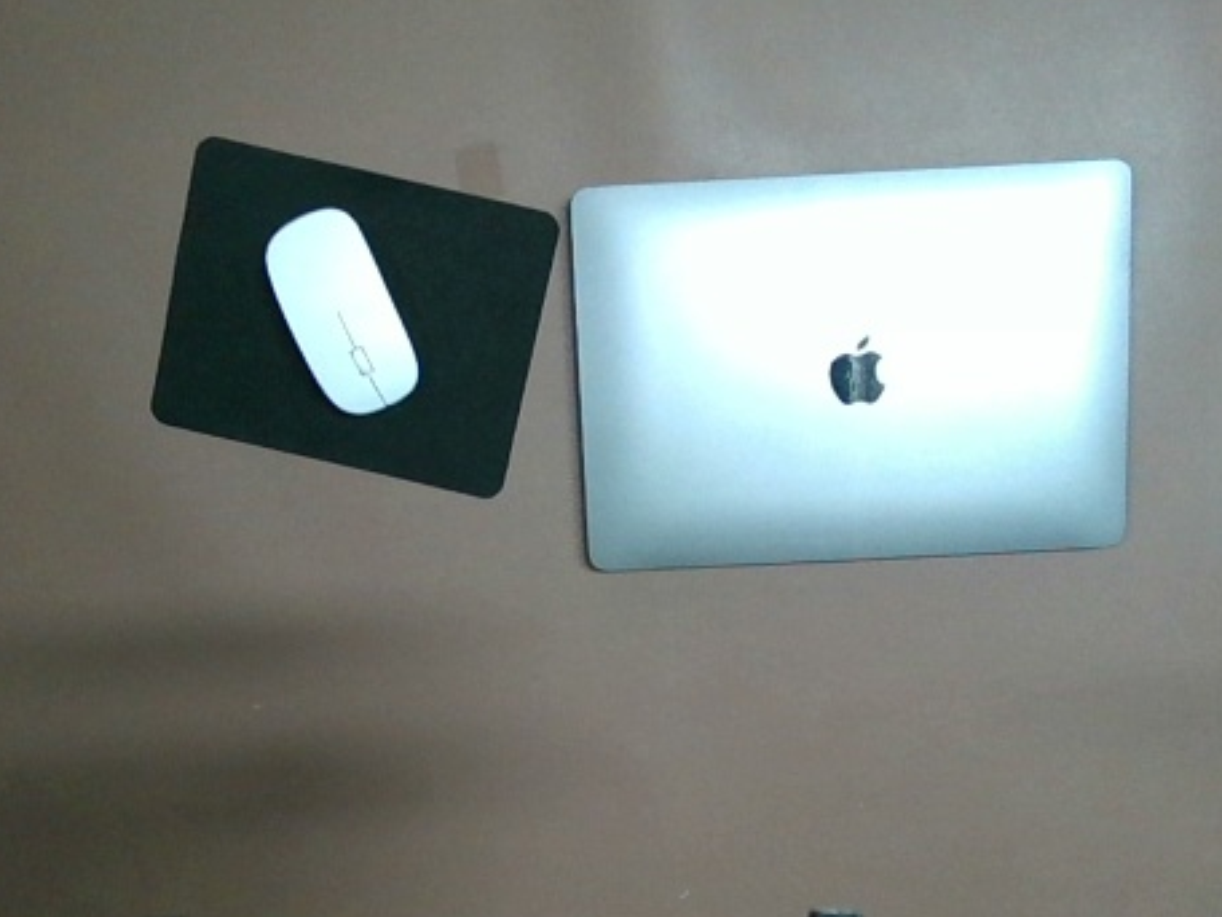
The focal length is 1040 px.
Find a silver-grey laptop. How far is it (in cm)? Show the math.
Location: (840, 365)
Endpoints: (579, 379), (1128, 352)
Size in the image = sqrt((1128 - 579)^2 + (379 - 352)^2) = 550 px
Actual size ≈ 30.2 cm
Depth = focal length * actual size / size in the image = 1040 * 30.2 / 550 = 57.1 cm
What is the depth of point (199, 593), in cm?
61.0
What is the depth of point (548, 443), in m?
0.591
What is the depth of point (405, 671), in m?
0.612
